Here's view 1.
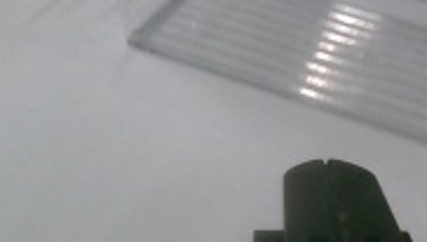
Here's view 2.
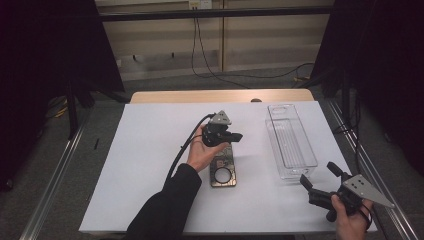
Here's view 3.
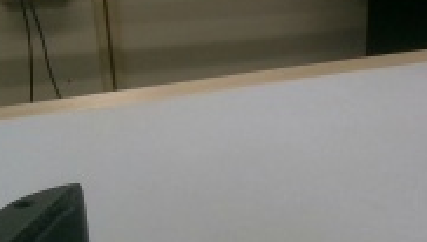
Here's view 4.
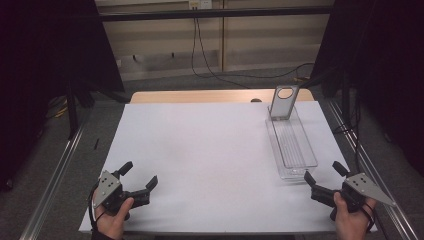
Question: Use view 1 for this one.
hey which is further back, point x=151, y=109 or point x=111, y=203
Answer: point x=151, y=109

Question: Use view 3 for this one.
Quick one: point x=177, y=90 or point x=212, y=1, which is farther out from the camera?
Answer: point x=212, y=1

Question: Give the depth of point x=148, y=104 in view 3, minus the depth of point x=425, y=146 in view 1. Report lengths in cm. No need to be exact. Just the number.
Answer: 23

